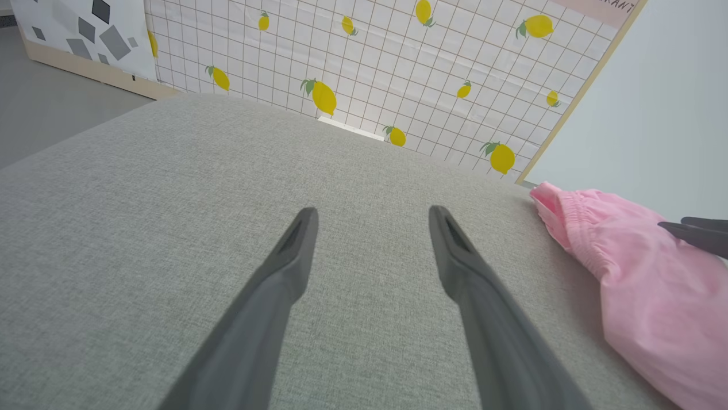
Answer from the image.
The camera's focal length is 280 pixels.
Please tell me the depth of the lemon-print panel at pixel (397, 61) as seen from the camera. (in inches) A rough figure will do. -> 30 in
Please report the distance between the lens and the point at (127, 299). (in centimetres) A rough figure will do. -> 15 cm
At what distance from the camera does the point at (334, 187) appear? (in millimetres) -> 262 mm
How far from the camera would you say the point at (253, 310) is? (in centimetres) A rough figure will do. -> 7 cm
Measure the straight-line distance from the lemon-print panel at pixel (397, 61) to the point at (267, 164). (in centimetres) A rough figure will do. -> 63 cm
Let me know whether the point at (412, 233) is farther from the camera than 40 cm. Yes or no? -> no
